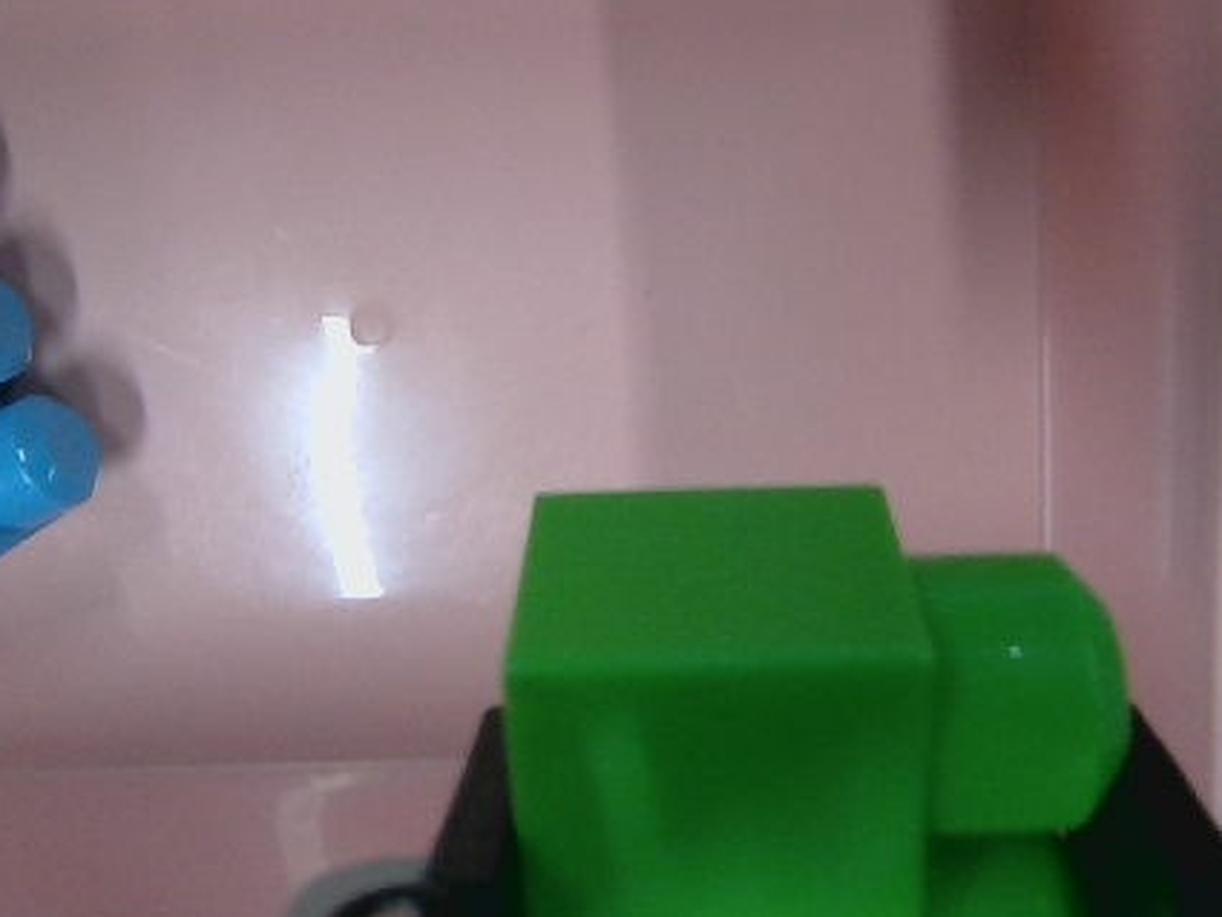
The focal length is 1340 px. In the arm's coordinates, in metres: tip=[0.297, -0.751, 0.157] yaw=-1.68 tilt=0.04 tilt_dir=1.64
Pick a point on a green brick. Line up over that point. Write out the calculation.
Green brick: at (734, 705)
Going straight down, the gripper lands at: (805, 771)
Offset right in the image ≈ -0.008 m
Offset up in the image ≈ 0.026 m
Image right, in the arm's axes = (cos(yaw), sin(yaw)) = (cos(-1.68), sin(-1.68)) = (-0.109, -0.994)
Image up, in the arm's axes = (-sin(yaw), cos(yaw)) = (0.994, -0.109)
Move = offset right × image right + offset up × image up = -0.008 × (-0.109, -0.994) + 0.026 × (0.994, -0.109) = (0.027, 0.005) m
Target = tip + move = (0.297, -0.751) + (0.027, 0.005) = (0.324, -0.746) m
Length of the move = √(0.027² + 0.005²) = 0.027 m
Already lined up (within 0.02 m)? 0.027 ≥ 0.02, so no
